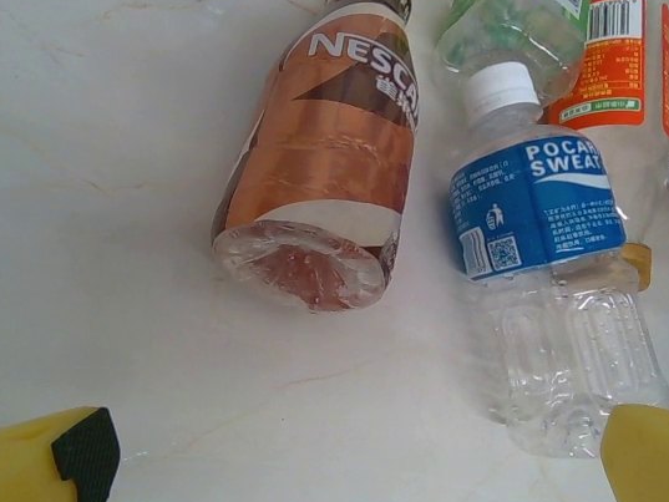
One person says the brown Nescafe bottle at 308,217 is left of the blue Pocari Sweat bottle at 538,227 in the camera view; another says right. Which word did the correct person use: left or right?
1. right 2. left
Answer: 2
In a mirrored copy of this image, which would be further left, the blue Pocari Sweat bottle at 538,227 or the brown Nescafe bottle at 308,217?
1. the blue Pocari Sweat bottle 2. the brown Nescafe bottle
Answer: 1
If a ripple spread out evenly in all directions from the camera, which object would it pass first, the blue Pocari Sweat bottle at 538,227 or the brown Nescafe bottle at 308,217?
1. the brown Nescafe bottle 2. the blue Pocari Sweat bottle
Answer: 1
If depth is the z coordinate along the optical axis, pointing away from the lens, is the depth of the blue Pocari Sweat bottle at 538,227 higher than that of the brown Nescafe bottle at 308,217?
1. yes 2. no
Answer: 1
